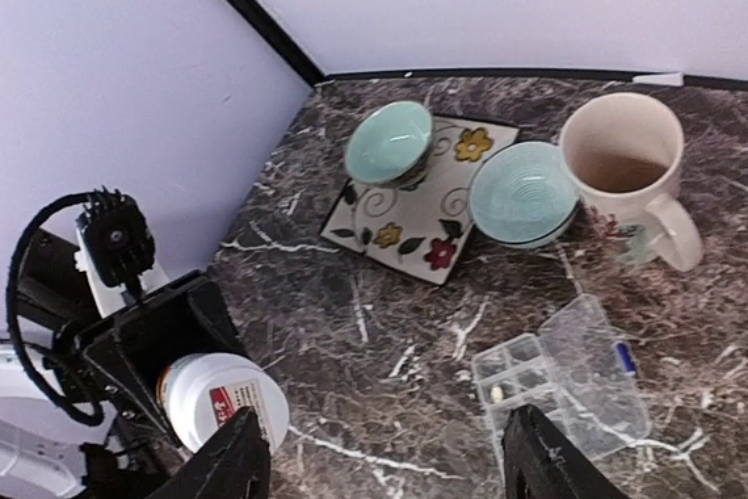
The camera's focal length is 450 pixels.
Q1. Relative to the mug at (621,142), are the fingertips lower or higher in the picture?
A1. Lower

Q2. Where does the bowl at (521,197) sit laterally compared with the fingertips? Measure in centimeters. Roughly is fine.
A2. Right by 14 centimeters

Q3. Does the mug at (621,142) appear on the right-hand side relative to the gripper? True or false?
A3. True

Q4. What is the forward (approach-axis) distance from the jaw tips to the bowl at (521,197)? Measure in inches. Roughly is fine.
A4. Approx. 14 inches

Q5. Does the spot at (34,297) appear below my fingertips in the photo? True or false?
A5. False

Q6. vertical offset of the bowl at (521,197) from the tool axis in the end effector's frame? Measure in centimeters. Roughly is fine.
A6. Down by 10 centimeters

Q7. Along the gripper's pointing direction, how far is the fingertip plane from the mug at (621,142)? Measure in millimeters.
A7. Approx. 255 millimeters

